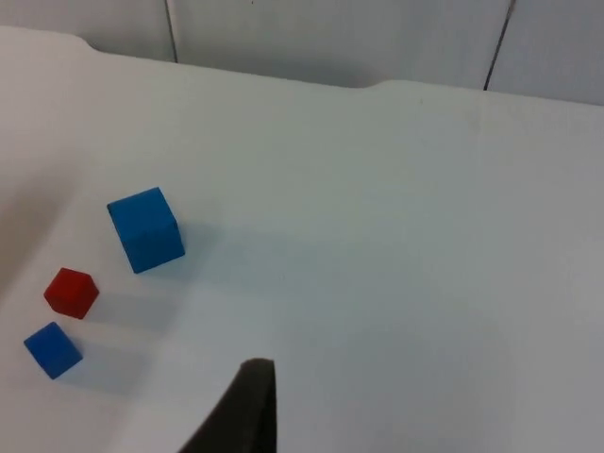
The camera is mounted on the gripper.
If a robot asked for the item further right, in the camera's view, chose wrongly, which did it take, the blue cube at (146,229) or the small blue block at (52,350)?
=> The small blue block
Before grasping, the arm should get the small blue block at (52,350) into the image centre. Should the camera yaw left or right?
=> Left
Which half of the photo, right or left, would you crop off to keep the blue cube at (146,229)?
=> Right
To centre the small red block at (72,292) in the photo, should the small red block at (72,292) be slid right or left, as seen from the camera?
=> Right
